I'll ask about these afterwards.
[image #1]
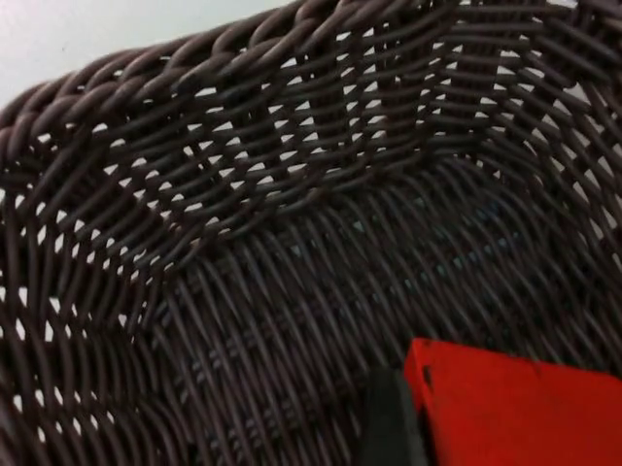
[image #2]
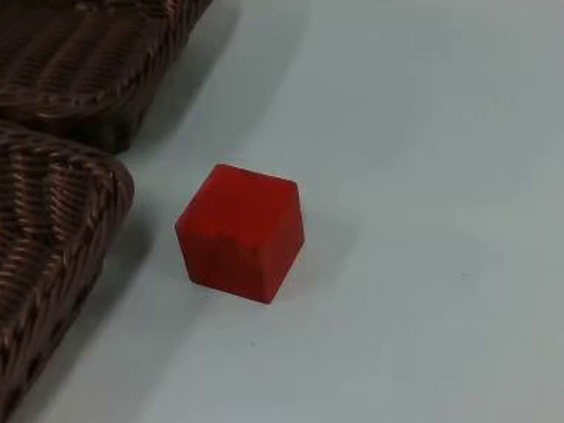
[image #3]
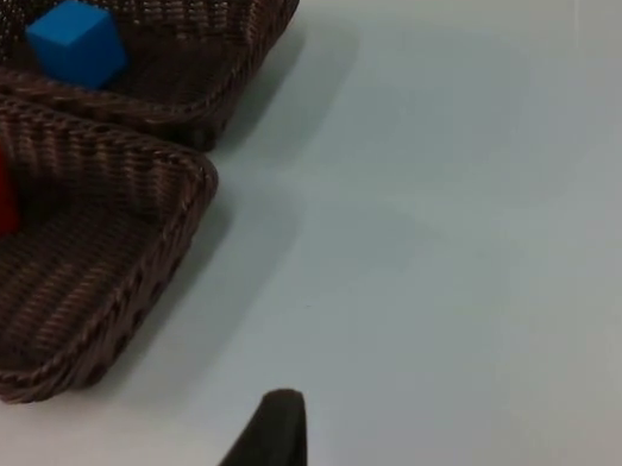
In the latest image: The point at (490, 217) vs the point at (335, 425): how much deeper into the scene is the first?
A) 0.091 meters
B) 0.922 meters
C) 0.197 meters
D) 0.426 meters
A
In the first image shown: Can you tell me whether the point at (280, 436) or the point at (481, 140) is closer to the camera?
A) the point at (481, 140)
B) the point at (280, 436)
B
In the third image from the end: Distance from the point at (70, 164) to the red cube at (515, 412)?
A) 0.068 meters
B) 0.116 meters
B
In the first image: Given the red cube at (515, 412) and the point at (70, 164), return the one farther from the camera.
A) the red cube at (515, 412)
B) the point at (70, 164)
B
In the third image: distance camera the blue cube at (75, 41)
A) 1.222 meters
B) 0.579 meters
B
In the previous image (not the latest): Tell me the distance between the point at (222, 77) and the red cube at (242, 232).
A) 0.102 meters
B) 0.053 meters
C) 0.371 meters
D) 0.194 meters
D
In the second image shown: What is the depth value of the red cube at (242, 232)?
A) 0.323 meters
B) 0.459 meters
B
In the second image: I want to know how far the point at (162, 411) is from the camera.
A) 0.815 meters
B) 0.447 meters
B
